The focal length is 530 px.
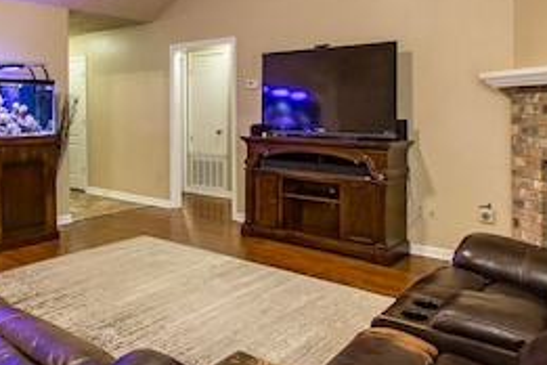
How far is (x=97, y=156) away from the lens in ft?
23.4

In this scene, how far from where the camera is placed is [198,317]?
10.7 ft

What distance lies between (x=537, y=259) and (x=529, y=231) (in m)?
1.79

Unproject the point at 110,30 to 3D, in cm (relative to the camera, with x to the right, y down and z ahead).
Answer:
(-222, -205, 665)

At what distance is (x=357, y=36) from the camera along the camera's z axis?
4.92m

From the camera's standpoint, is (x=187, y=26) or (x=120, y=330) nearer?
(x=120, y=330)

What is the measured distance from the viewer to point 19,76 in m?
4.68

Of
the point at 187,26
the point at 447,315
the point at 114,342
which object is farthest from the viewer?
the point at 187,26

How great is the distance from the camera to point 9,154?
14.4ft

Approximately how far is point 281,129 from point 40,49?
8.41 feet

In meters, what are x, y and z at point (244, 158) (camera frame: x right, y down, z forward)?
(-0.37, -0.29, 5.81)

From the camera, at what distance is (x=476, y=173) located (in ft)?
15.2

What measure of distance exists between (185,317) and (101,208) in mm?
3409

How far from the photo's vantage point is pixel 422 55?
468 cm

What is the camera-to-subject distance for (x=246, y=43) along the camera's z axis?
5539 mm

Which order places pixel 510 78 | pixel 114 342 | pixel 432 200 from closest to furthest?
pixel 114 342 → pixel 510 78 → pixel 432 200

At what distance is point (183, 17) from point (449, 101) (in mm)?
3053

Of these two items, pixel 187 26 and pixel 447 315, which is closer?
pixel 447 315

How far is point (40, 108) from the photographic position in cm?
478

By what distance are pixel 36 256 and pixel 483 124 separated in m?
3.75

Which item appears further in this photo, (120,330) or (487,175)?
(487,175)

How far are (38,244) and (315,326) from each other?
276cm

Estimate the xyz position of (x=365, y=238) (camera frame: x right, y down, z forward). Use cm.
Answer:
(68, 40, 466)
